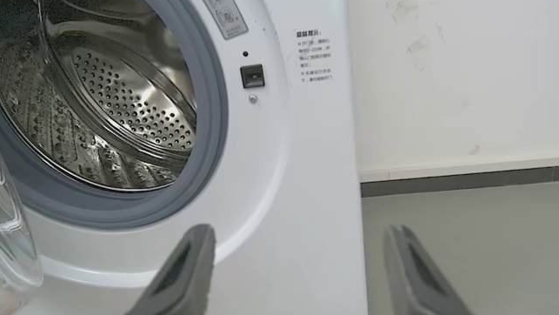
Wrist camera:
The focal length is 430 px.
Find the depth of the surface at (415, 21). 944 mm
is the camera less than 900 mm away from the surface at (303, 65)
True or false? True
The surface at (444, 161) — depth? 1055 mm
Say which is nearer to the lens: the surface at (510, 246) or the surface at (461, 107). The surface at (510, 246)
Report the point-to-point distance between the surface at (510, 246) and the surface at (401, 1). 560 mm
How far back from the lens is the surface at (401, 1)? 933 mm
Measure the surface at (415, 21) to the surface at (461, 107), straight line. 222 mm
